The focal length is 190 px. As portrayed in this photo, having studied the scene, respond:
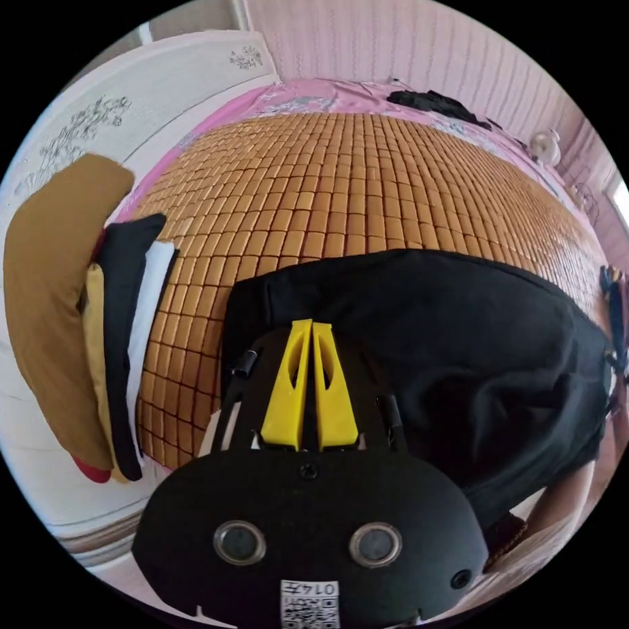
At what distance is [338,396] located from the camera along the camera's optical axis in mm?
74

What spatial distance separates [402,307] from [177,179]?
1.883 feet

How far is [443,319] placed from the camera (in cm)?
18.1

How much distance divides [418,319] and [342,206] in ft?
0.615

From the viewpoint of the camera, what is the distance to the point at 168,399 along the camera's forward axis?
187 mm

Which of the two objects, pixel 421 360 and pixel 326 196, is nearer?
pixel 421 360

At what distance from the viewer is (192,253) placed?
0.248m

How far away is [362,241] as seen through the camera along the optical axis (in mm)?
228

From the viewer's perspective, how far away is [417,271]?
0.201 m

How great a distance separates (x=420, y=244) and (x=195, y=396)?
0.341 m

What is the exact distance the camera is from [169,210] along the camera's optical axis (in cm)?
29.8

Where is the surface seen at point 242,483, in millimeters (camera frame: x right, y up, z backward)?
(-21, -48, -39)

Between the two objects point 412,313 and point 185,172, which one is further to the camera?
point 185,172

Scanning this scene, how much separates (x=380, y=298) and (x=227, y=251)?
0.683 feet

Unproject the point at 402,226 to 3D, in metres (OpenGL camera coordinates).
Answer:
(0.123, 0.124, -0.234)

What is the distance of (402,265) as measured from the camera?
20.5cm

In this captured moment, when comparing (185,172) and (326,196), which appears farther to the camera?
(185,172)

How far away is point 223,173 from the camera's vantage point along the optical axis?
1.036ft

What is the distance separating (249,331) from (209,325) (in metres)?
0.058

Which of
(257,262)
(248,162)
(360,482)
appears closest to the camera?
(360,482)

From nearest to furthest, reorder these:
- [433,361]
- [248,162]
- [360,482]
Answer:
[360,482], [433,361], [248,162]

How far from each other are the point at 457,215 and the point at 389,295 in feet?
0.716

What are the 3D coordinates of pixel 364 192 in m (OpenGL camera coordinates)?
(0.077, 0.190, -0.258)
